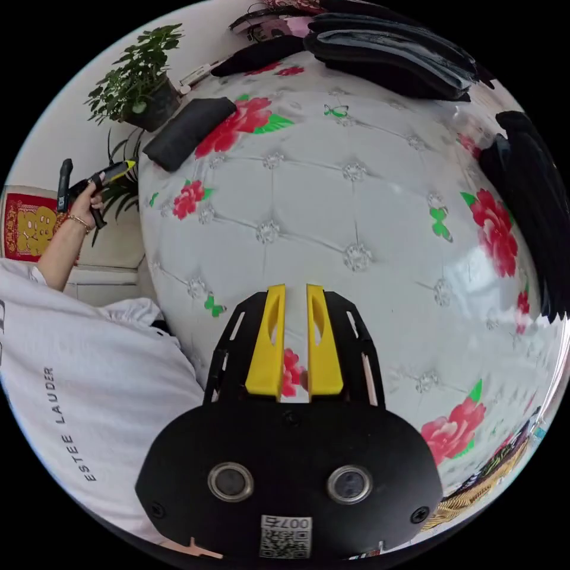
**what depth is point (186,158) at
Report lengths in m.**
0.288

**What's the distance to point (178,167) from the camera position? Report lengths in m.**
0.293

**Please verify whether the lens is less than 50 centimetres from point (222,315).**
yep

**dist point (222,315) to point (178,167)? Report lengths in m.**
0.385

